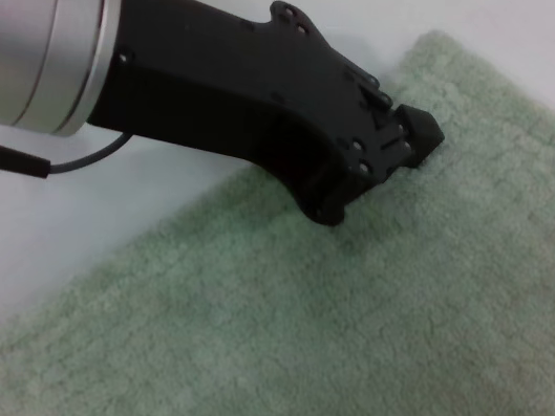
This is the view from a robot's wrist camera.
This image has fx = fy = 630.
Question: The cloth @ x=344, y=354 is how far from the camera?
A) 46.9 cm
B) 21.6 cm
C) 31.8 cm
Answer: B

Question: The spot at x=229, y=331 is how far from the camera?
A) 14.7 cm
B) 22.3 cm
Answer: B

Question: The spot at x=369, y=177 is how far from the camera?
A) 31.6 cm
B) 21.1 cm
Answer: B

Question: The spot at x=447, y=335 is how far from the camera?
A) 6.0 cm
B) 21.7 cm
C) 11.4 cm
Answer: B

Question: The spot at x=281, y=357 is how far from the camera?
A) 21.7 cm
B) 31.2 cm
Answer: A

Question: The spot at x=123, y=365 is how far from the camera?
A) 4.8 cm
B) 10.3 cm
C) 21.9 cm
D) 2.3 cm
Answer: C

